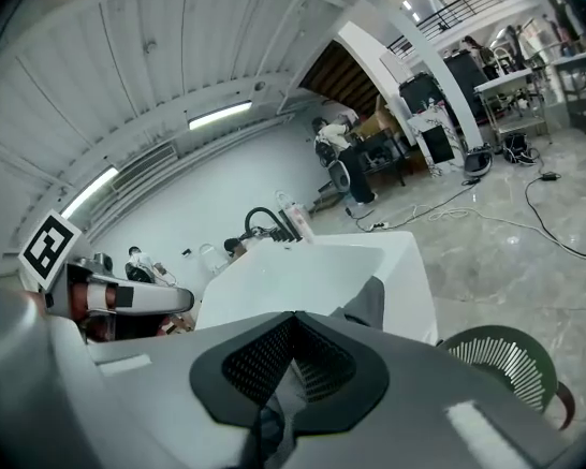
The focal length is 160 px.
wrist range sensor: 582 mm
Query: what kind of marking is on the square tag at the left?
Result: a black and white blocky marker pattern
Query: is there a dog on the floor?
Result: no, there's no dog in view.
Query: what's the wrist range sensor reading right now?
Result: 582 mm
Query: When you look at this picture and think about how far things are from the camera, which would you say is nearer, the surface at <165, 179> or the surface at <286, 122>?
Result: the surface at <165, 179>
Query: From the camera's viewpoint, is the point at <366, 299> closer in than the surface at <383, 206>? Answer yes or no.
Result: yes
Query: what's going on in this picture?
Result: a gripper is held over a white surface in a large workshop-like room, with a few people working in the background.
